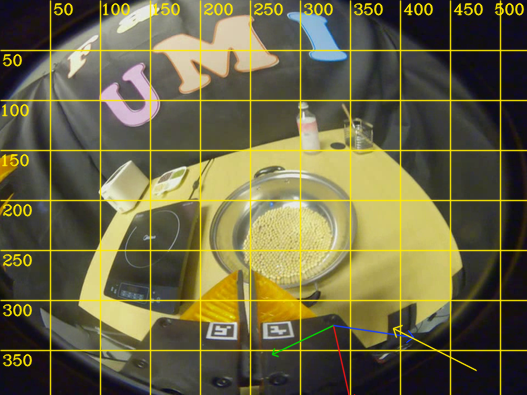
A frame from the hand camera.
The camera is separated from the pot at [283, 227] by 381 mm.
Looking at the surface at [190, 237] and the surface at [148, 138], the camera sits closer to the surface at [190, 237].
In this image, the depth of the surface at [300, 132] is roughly 539 mm.
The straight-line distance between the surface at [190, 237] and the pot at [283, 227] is 206 mm.
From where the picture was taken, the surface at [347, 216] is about 304 mm away.
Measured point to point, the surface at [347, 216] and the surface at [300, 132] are 367 mm apart.
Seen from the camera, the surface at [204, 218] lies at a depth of 463 mm.
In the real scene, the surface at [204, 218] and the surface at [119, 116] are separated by 676 mm, point to point.
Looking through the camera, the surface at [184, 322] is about 58 mm away.
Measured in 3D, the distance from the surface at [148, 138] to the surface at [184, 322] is 821 mm.
